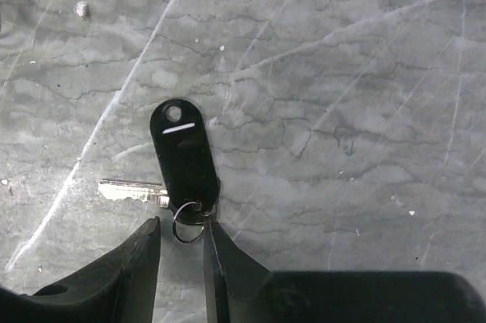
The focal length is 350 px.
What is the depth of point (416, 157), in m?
0.144
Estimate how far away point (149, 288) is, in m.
0.115
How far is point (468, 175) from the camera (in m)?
0.146
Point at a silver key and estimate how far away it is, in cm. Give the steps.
Position in the image: (117, 189)
Edges: (98, 186), (168, 197)
Size in the image = √((168 − 98)² + (197 − 186)²) = 71 px
Actual size ≈ 3.1 cm
Distance = focal length × actual size / size in the image = 350 × 3.1 / 71 = 15.3 cm
